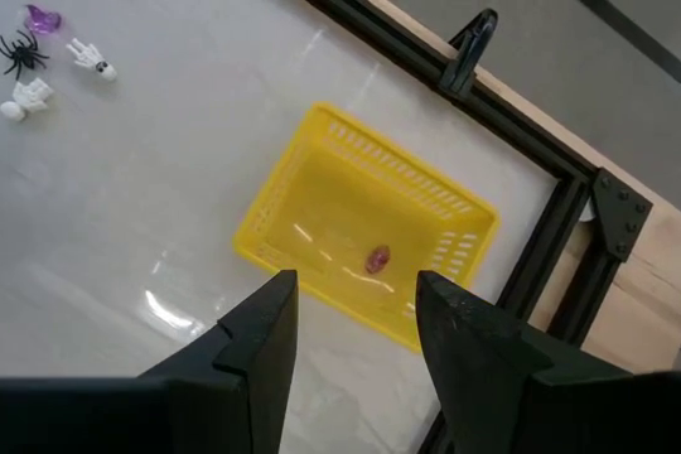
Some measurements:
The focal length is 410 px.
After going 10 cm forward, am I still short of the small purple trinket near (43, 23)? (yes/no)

Yes.

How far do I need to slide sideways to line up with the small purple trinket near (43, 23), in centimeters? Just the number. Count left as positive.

+21.4

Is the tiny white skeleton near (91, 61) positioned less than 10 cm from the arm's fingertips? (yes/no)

No.

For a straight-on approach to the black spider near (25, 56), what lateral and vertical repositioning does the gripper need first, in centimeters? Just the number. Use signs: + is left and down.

[+22.4, -6.8]

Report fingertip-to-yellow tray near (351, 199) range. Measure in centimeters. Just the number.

21.8

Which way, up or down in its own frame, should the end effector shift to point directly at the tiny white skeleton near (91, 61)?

up

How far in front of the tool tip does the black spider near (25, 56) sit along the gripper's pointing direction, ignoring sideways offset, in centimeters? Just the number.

21.4

